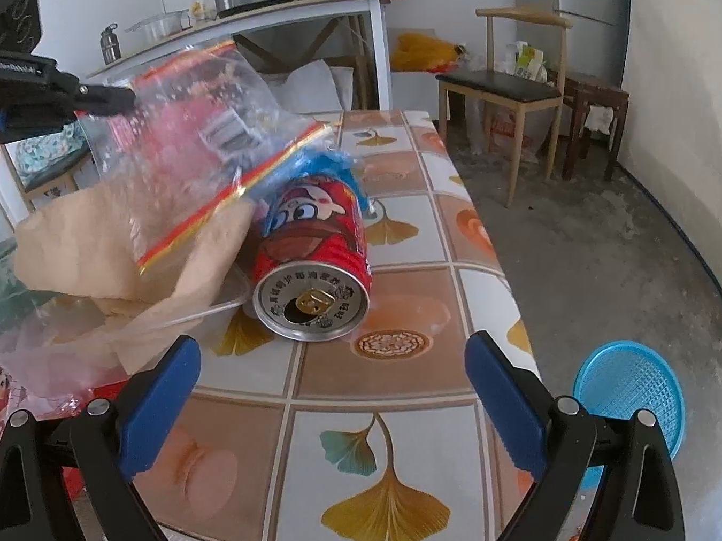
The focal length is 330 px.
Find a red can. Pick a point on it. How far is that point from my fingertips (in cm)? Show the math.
Where the fingertips would meet: pixel (332, 339), depth ≈ 12.9 cm
Red can: pixel (310, 269), depth ≈ 15.2 cm
Forward = object depth - fingertip depth = 15.2 - 12.9 = 2.3 cm
Right of the fingertips ≈ -1.0 cm
Down from the fingertips ≈ -2.7 cm
Straight-line distance = √(forward² + right² + down²) = √(2.3² + (-1.0)² + (-2.7)²) = 3.7 cm
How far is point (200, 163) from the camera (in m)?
0.189
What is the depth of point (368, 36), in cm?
157.3
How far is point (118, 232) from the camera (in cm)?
17.8
